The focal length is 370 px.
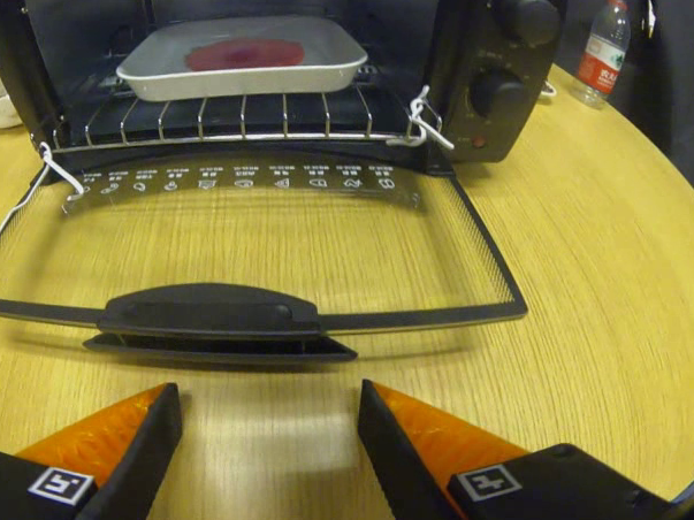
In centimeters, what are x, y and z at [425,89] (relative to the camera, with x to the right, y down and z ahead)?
(5.2, -11.5, 19.8)

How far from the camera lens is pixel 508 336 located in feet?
0.580

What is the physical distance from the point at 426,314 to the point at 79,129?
256mm

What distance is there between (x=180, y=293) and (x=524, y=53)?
23.5cm

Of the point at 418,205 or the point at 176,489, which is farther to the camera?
the point at 418,205

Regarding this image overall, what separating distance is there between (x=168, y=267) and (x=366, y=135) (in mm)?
142

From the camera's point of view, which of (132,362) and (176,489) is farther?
(132,362)

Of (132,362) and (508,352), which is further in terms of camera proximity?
(508,352)

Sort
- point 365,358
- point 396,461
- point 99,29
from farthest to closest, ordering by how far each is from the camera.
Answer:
point 99,29 > point 365,358 > point 396,461

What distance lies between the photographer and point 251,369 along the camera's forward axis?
152mm

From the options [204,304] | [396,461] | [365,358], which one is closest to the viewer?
[396,461]

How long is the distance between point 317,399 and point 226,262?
9.3cm

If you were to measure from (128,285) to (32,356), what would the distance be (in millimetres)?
71

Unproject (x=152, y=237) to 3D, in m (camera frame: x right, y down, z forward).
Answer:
(-0.111, -0.014, 0.191)

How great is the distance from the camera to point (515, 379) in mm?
161

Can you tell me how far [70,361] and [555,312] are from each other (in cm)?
25.8

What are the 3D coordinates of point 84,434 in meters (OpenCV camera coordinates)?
(-0.079, 0.067, 0.083)

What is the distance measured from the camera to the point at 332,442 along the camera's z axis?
0.443 ft

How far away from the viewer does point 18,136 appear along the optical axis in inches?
10.13

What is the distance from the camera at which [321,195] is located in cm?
22.8

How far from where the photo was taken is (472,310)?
0.138 m

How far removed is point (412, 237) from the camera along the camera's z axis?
0.213 metres

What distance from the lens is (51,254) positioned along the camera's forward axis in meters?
0.172
